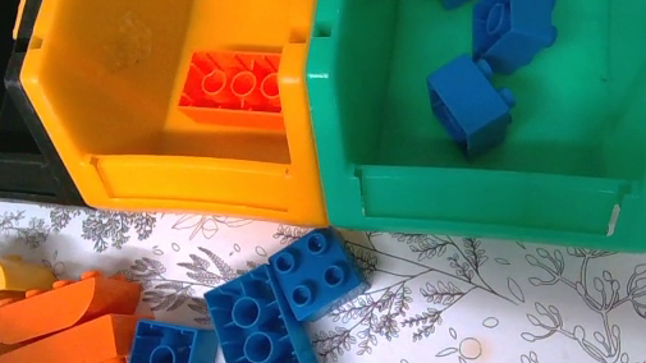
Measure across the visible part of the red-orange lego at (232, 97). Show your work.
True span ≈ 3.5 cm
Endpoints: (231, 125), (235, 52)
Span in pixels = √((235 − 231)² + (125 − 52)²) = 73 px
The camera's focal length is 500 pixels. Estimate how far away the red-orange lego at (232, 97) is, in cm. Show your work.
Depth = focal length × true span ÷ span in pixels = 500 × 3.5 ÷ 73 = 24.0 cm
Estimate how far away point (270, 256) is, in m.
0.219
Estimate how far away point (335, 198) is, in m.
0.192
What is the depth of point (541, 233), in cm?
18.2
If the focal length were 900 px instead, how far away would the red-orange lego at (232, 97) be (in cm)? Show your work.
Depth = focal length × true span ÷ span in pixels = 900 × 3.5 ÷ 73 = 43.2 cm
